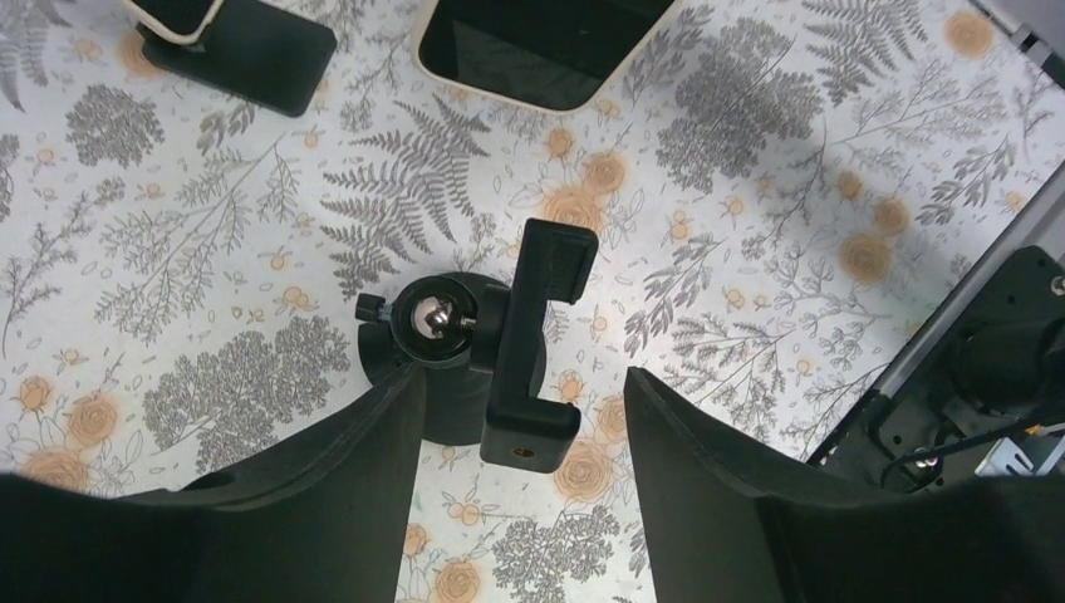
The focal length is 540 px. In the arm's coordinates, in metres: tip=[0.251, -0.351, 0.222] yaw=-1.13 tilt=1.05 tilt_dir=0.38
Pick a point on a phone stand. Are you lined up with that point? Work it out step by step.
Phone stand: at (256, 55)
Where the gripper would land if lowered vertically: (527, 375)
Error right in the picture ~ -0.170 m
Error up in the picture ~ 0.230 m
Picture right, in the arm's axes = (cos(yaw), sin(yaw)) = (cos(-1.13), sin(-1.13)) = (0.427, -0.904)
Picture up, in the arm's axes = (-sin(yaw), cos(yaw)) = (0.904, 0.427)
Move = error right * picture right + error up * picture up = -0.170 * (0.427, -0.904) + 0.230 * (0.904, 0.427) = (0.135, 0.252) m
Target = tip + move = (0.251, -0.351) + (0.135, 0.252) = (0.386, -0.099) m
Distance to move = sqrt(0.135**2 + 0.252**2) = 0.286 m
Lined up (within 0.02 m)? 0.286 >= 0.02, so no
